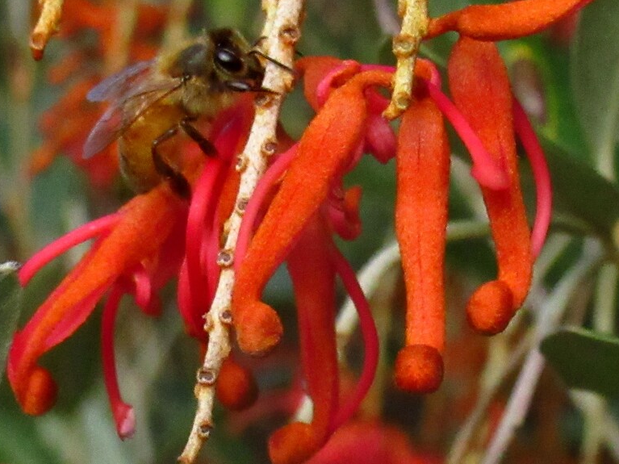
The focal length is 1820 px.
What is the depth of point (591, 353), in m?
0.141
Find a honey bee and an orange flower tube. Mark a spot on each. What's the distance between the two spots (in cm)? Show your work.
Honey bee: at (172, 105), depth ≈ 14.6 cm
Orange flower tube: at (507, 202), depth ≈ 11.1 cm
Gap in the image plane ≈ 2.4 cm
Depth gap = 14.6 - 11.1 = 3.5 cm
Straight-line distance = √(gap in the image plane² + depth gap²) = √(2.4² + 3.5²) = 4.2 cm
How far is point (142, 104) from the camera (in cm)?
14.7
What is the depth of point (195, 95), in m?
0.143
